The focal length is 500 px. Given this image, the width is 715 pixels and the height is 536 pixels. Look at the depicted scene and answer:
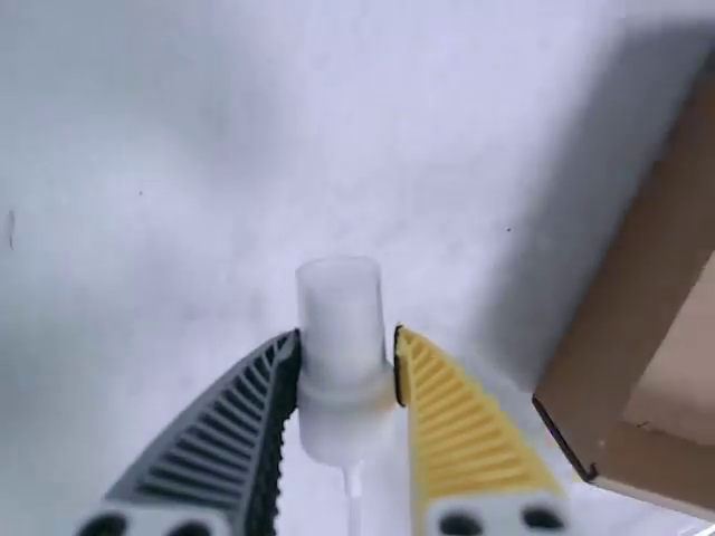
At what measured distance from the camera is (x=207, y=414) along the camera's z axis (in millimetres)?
95

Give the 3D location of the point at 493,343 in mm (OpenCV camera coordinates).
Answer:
(52, 28, 197)

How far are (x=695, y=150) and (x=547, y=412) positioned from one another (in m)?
0.103

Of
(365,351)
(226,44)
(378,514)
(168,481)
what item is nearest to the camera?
(168,481)

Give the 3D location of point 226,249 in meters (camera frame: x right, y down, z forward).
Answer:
(-0.048, -0.007, 0.180)

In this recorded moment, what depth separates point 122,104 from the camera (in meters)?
0.165

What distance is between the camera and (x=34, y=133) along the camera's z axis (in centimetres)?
16.6

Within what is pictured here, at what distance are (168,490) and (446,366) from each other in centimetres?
5.9

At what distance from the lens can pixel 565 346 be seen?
19.4 centimetres

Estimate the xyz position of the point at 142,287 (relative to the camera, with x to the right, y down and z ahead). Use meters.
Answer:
(-0.078, 0.006, 0.182)

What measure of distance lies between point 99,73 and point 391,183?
0.101 meters

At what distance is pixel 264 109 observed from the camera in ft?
0.552

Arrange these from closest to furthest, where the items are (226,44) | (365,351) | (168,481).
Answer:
(168,481) → (365,351) → (226,44)

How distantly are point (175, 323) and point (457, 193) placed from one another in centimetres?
11.3

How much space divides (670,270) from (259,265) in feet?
0.439

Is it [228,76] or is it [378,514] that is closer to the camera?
[228,76]

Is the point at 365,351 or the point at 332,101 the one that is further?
the point at 332,101

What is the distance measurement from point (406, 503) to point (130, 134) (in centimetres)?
17.9

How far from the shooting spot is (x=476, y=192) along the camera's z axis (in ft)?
0.591

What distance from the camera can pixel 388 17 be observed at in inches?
6.41

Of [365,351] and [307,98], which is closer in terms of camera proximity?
[365,351]

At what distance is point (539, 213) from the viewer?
0.602 ft

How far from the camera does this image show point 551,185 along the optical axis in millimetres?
181
